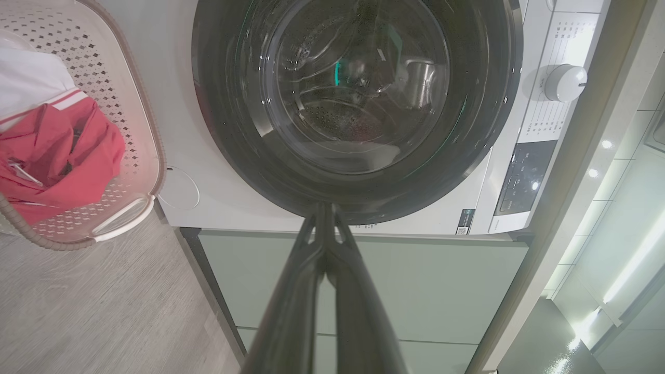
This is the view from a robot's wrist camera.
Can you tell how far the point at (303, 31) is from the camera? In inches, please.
16.8
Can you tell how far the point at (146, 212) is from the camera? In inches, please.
15.9
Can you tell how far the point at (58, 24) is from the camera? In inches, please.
12.7
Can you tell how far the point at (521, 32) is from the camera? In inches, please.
13.1
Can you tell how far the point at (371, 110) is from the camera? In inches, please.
18.3
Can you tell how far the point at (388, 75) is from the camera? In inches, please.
16.8
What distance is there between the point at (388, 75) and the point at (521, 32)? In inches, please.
7.5
